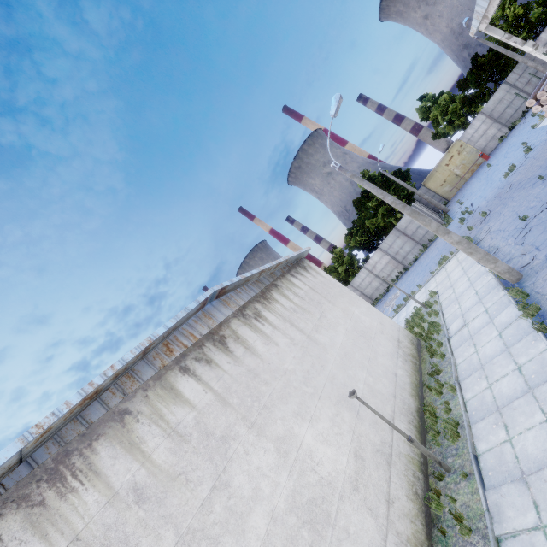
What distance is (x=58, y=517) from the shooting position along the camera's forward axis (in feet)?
14.5

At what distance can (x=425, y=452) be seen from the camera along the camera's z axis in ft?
26.0

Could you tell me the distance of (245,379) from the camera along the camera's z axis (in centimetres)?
802

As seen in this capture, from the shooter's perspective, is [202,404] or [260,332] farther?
[260,332]

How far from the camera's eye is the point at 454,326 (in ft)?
42.1

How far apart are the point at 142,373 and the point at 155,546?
3.28 meters

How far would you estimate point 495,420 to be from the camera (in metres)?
7.57

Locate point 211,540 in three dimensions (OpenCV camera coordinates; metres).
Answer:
(-1.14, 4.91, 5.03)

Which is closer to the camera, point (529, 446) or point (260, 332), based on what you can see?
point (529, 446)

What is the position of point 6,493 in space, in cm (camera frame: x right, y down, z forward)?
(-426, 351, 436)

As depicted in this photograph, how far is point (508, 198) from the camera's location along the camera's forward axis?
17.2 metres

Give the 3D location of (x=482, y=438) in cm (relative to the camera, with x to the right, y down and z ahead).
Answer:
(578, 457, 756)

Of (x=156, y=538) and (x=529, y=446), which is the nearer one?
(x=156, y=538)

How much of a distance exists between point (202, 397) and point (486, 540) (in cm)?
696

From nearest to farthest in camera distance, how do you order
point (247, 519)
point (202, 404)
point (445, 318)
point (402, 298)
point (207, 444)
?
point (247, 519) < point (207, 444) < point (202, 404) < point (445, 318) < point (402, 298)

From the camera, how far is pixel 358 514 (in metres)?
6.56

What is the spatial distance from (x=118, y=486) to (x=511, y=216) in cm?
2031

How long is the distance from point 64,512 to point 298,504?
177 inches

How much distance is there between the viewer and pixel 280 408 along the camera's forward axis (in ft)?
25.7

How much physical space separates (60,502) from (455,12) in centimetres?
11772

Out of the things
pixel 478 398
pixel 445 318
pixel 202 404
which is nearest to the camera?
pixel 202 404

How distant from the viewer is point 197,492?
548 centimetres

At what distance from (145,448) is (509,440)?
340 inches
